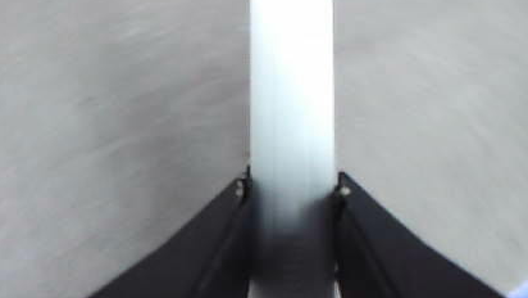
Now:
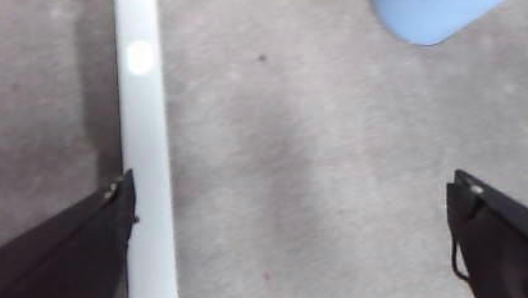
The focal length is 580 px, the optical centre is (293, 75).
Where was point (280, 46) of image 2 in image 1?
out of view
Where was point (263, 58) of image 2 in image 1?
hidden
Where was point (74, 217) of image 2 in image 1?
on the gripper
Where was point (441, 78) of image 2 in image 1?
out of view
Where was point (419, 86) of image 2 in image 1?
out of view
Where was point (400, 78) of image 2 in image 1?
out of view
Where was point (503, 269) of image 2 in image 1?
on the gripper
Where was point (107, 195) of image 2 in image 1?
on the gripper
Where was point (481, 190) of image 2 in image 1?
on the gripper
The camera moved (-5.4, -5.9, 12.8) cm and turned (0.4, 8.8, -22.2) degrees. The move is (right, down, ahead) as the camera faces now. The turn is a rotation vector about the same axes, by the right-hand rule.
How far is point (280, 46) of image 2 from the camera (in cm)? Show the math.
In image 1: out of view, so can't triangulate
Estimated depth ≈ 31.5 cm
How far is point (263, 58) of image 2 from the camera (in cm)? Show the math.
In image 1: hidden, so can't triangulate
Estimated depth ≈ 30.8 cm
